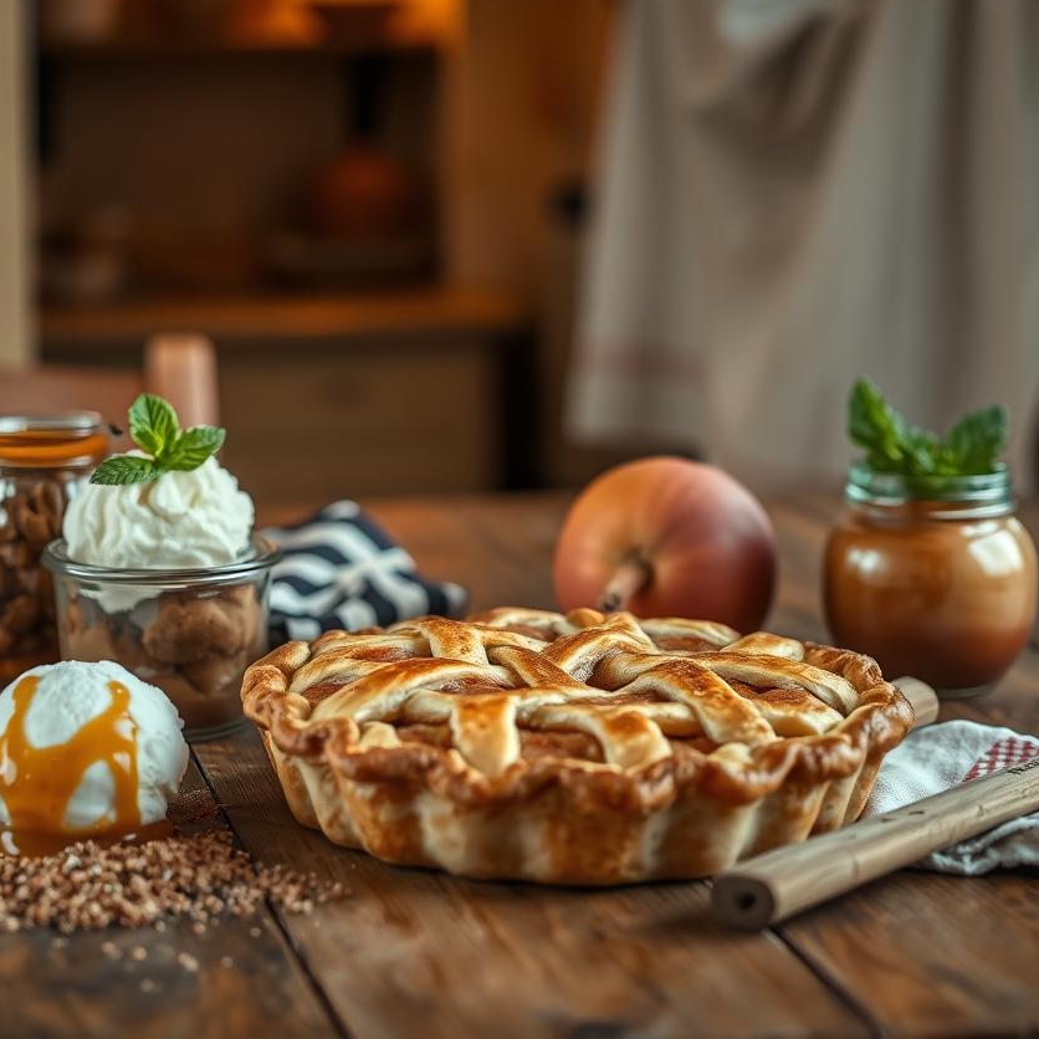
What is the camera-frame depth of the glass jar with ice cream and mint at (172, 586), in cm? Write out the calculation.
Edges: (198, 423), (198, 739)
Actual size across the view ≈ 15.3 cm
Size in the image = 739 − 423 = 316 px
Focal length ≈ 1780 px
Distance = focal length × actual size ÷ size in the image = 1780 × 15.3 ÷ 316 = 86.2 cm
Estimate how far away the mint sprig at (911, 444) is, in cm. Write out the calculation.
Edges: (847, 422), (1004, 453)
Actual size across the view ≈ 8.7 cm
Size in the image = √((1004 − 847)² + (453 − 422)²) = 160 px
Distance = focal length × actual size ÷ size in the image = 1780 × 8.7 ÷ 160 = 96.8 cm
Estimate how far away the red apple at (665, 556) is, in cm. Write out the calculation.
Edges: (555, 548), (777, 548)
Actual size across the view ≈ 13.0 cm
Size in the image = 777 − 555 = 222 px
Distance = focal length × actual size ÷ size in the image = 1780 × 13.0 ÷ 222 = 104.2 cm
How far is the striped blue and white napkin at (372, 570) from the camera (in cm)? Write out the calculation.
Edges: (268, 626), (467, 593)
Actual size across the view ≈ 12.7 cm
Size in the image = √((467 − 268)² + (626 − 593)²) = 202 px
Distance = focal length × actual size ÷ size in the image = 1780 × 12.7 ÷ 202 = 111.9 cm
